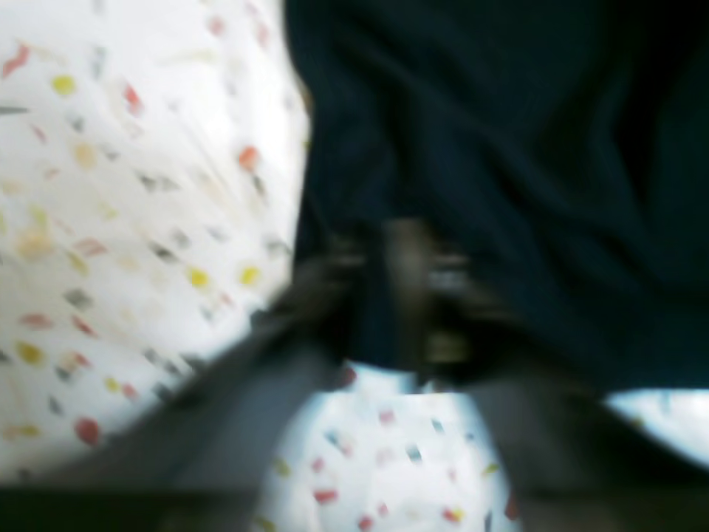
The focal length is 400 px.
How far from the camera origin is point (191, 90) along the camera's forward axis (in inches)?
7.80

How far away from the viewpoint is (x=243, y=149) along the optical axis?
19.8cm

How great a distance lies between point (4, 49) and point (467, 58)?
0.225m

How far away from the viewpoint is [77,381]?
222 mm

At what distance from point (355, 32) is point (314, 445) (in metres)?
0.201

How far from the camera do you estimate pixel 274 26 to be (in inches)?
7.48

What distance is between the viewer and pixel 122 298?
0.214 m

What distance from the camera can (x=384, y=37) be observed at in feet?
0.572

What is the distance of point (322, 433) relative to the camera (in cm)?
21.0

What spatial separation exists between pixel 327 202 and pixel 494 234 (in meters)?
0.077

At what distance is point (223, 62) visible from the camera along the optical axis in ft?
0.639

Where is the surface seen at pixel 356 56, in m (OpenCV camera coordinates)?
(0.001, -0.092, 0.177)

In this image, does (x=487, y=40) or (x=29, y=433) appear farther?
(x=29, y=433)

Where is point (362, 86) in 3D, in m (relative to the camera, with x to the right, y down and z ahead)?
(0.004, -0.079, 0.178)

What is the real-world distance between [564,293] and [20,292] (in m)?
0.271

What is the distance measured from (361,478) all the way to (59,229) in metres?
0.200

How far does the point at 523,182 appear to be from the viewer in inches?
6.81

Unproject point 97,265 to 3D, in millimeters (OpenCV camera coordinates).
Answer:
(-129, 0, 214)

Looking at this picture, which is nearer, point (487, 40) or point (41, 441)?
point (487, 40)
